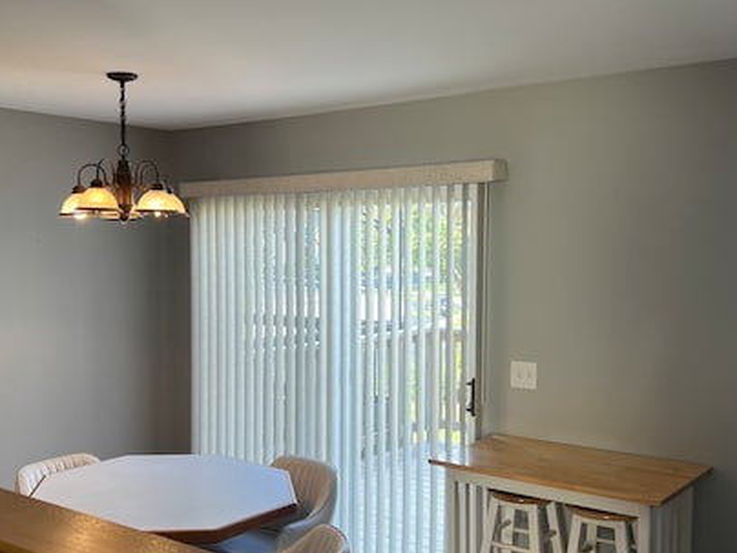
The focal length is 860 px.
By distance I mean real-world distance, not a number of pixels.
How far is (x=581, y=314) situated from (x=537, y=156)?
0.70 meters

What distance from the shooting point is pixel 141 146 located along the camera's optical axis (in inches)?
194

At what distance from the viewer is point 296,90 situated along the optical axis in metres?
3.73

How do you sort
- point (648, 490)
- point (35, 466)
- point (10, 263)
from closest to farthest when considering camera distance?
point (648, 490) < point (35, 466) < point (10, 263)

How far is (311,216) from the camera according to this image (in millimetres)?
4356

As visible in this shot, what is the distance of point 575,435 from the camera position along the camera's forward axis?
3.65 meters

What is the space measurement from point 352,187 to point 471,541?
169 centimetres

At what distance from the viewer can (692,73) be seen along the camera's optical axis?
3.35 meters

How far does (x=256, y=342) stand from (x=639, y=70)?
231 centimetres

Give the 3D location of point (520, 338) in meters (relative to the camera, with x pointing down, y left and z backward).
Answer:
(0.27, -0.65, -3.77)

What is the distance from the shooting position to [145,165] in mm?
4620

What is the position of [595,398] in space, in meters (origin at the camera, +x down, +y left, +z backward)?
(0.50, -0.92, -3.59)

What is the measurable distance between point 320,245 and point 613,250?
1451 mm

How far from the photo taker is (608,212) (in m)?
3.55

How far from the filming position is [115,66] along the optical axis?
3146 mm

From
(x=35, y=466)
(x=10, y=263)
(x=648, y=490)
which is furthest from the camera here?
(x=10, y=263)

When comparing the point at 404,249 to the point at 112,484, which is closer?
the point at 112,484

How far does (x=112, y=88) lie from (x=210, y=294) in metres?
1.48

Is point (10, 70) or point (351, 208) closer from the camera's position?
point (10, 70)

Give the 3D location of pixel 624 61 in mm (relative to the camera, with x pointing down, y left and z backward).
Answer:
(-794, -940, -3274)

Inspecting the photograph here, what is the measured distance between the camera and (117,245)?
4740mm

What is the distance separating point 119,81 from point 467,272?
66.7 inches

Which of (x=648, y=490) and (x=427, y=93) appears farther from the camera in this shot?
(x=427, y=93)
